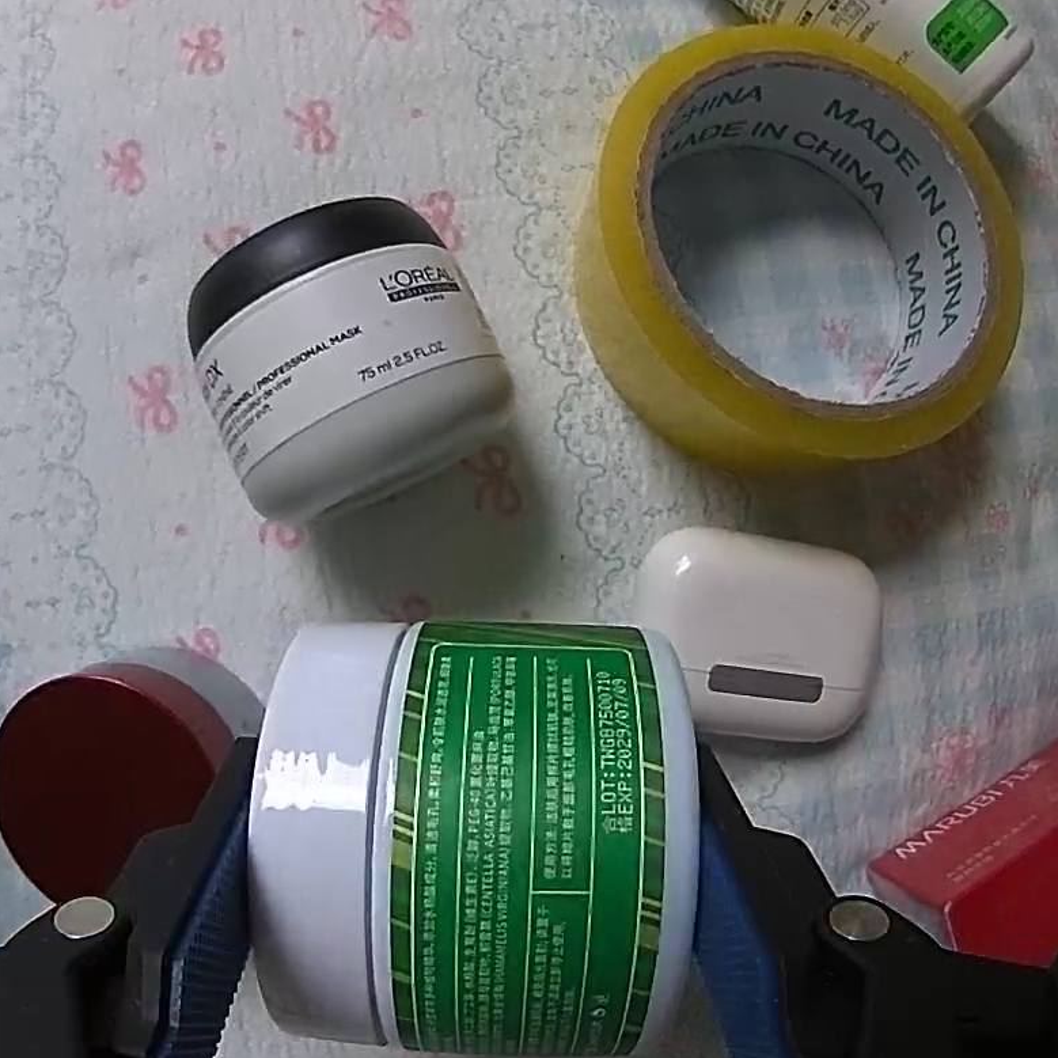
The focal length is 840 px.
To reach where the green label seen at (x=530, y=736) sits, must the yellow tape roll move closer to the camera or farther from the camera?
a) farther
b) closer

b

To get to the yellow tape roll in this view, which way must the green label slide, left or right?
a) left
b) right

b

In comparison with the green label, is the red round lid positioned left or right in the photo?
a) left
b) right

a

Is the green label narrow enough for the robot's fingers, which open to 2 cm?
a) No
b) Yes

a

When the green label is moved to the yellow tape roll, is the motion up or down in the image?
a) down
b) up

b

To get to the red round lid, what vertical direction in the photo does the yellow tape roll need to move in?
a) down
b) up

a

